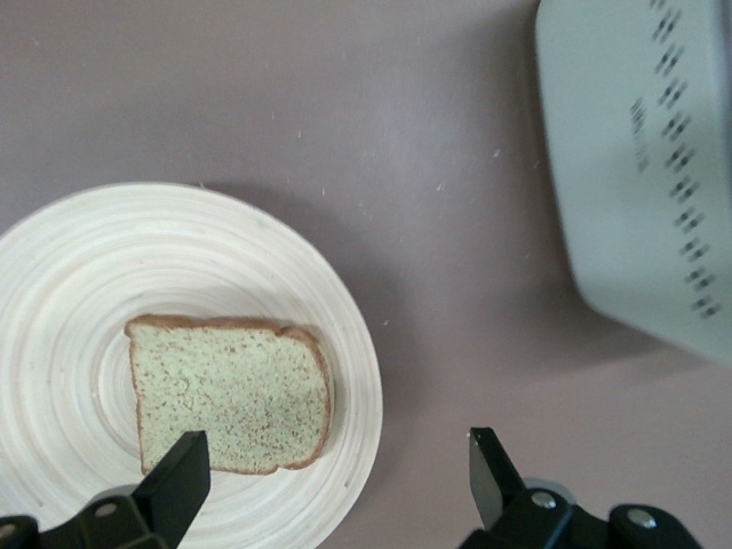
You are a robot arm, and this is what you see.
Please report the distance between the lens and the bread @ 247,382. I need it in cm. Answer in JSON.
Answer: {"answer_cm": 30.7}
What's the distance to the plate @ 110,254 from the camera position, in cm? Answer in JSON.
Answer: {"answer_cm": 29.7}
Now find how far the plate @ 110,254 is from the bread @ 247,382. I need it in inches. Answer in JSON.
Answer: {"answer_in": 5.0}
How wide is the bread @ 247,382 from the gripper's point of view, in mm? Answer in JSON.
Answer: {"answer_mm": 141}
